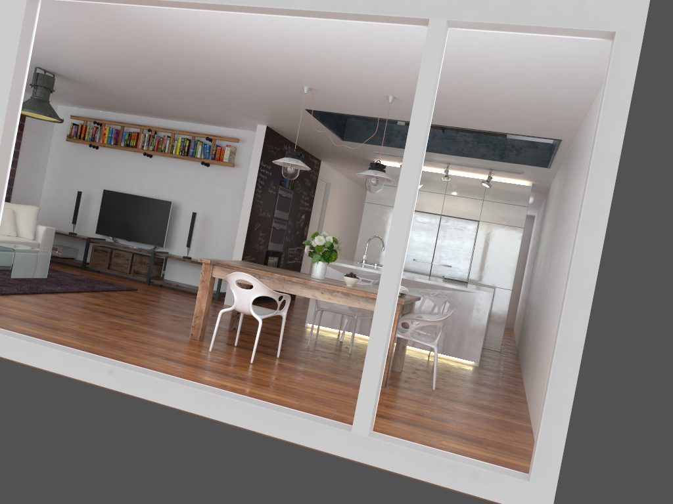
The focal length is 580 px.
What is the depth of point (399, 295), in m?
5.13
